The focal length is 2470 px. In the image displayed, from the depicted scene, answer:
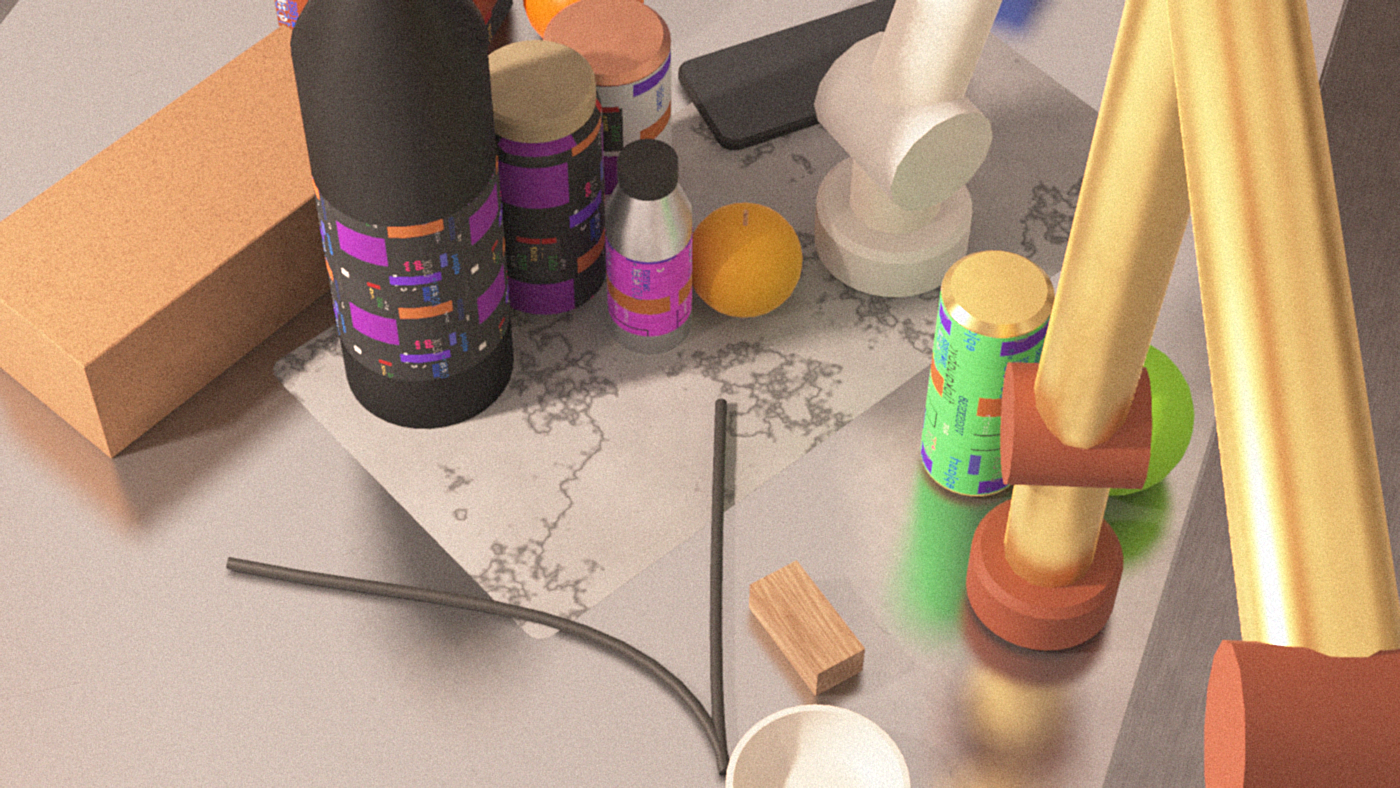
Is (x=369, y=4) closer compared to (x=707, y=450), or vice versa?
(x=369, y=4)

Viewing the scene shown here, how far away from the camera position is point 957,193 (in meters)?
1.319

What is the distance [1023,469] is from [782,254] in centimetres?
24.2

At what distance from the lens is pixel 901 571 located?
1211 mm

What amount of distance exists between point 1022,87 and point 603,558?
0.402 metres

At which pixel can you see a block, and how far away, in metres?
(806, 627), 1.167 metres

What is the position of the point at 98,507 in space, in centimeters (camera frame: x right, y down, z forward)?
(-30.0, 5.7, 123.2)

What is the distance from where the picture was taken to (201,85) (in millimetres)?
1309

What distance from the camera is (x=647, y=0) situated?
1.460 metres

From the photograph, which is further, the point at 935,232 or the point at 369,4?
the point at 935,232

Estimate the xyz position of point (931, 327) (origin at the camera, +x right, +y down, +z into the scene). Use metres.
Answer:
(0.123, -0.035, 1.307)

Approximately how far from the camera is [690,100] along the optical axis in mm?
1409

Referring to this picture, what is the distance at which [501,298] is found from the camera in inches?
48.36

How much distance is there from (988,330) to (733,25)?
381mm

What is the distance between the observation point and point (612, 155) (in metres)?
1.290

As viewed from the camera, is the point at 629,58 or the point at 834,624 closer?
the point at 834,624

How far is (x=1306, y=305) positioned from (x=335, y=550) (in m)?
0.638

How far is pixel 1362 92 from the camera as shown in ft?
8.574

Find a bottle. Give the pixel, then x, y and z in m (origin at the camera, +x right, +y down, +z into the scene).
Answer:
(649,250), at (-0.025, -0.072, 1.229)
